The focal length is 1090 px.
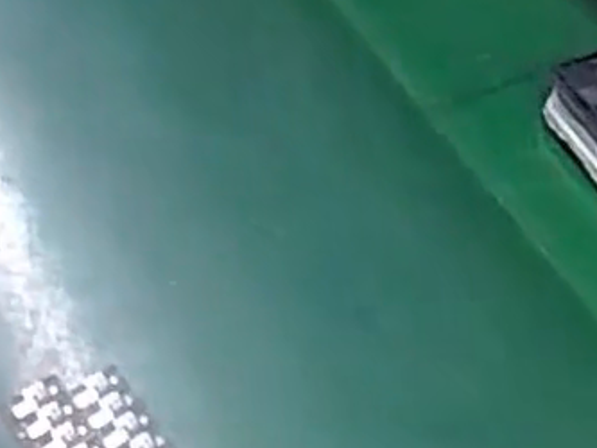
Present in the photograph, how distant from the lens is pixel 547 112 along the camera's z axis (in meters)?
0.479

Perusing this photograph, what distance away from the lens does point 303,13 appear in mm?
506

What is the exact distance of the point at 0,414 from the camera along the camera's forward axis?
38.9 centimetres

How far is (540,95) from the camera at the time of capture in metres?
0.487
